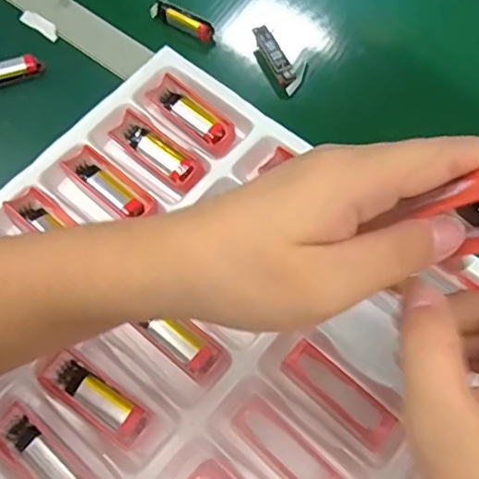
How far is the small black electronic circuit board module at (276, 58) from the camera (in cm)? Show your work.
Opposite edges: (257, 27), (290, 84)
True size: about 6.2 cm
Size in pixels = sqrt((290 - 257)^2 + (84 - 27)^2) = 66 px
Focal length: about 570 px
Depth = focal length * true size / size in pixels = 570 * 6.2 / 66 = 53.5 cm
